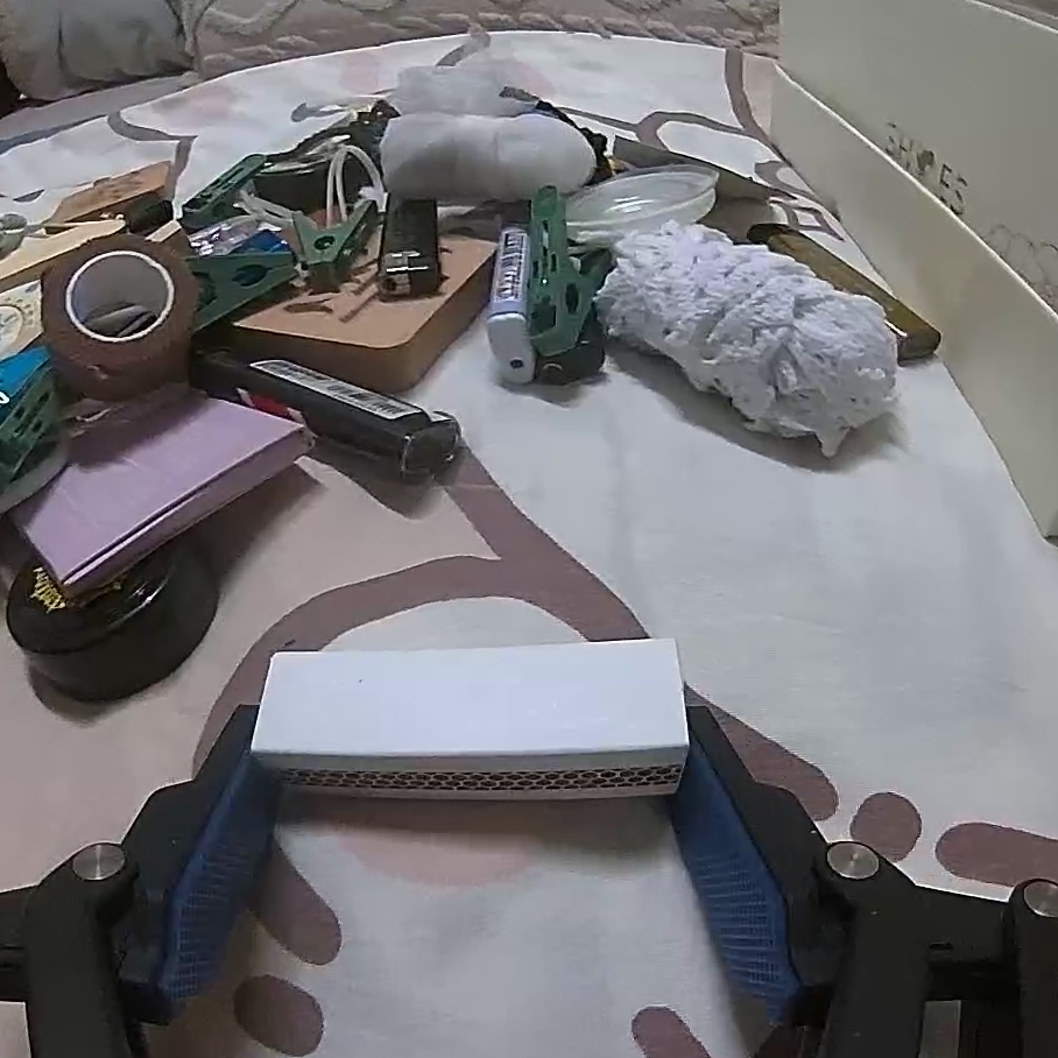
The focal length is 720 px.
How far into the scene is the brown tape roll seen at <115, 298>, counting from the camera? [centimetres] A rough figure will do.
Close to 16 cm.

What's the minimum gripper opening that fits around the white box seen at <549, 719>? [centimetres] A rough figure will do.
Somewhere near 2 cm.

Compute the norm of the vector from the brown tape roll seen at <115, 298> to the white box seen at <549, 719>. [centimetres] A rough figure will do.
Straight line: 15 cm.

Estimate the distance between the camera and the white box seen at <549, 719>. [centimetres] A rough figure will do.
Depth: 10 cm.

